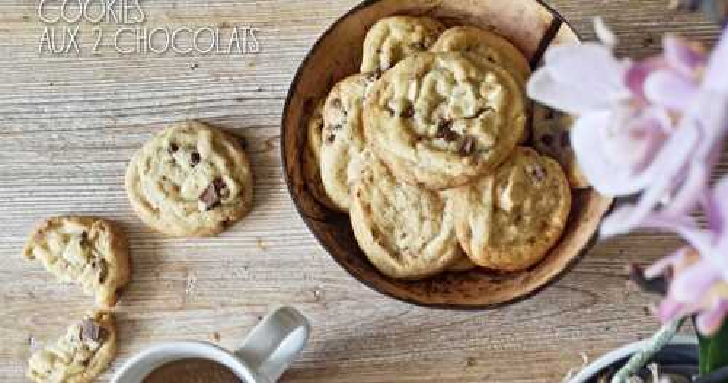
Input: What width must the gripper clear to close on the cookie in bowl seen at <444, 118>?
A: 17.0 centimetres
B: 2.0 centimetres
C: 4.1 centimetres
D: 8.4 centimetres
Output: D
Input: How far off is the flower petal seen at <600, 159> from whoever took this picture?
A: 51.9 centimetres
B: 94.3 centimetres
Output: A
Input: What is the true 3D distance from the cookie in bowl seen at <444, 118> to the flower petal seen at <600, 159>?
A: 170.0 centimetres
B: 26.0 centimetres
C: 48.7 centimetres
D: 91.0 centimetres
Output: B
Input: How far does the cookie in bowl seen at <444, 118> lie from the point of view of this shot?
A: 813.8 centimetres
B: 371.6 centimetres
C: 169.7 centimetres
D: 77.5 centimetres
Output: D
